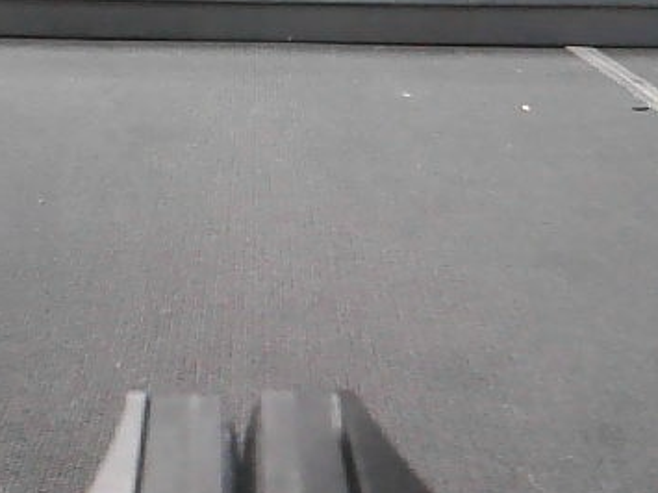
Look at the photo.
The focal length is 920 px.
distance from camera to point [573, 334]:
17.2 in
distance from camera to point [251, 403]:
14.8 in
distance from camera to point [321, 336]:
16.6 in
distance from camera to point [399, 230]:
20.8 in
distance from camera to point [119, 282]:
18.0 in
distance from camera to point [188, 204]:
21.6 in
